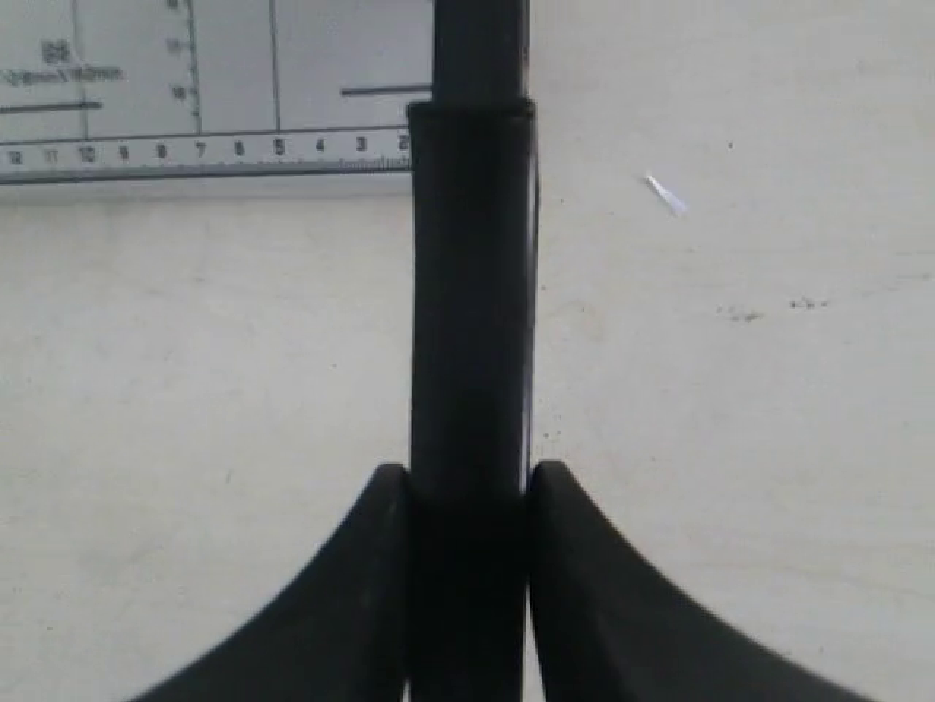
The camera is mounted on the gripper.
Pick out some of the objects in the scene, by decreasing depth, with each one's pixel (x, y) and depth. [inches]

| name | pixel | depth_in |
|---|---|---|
| small white plastic scrap | [678, 206] | 7.8 |
| clear plastic ruler | [157, 92] | 7.1 |

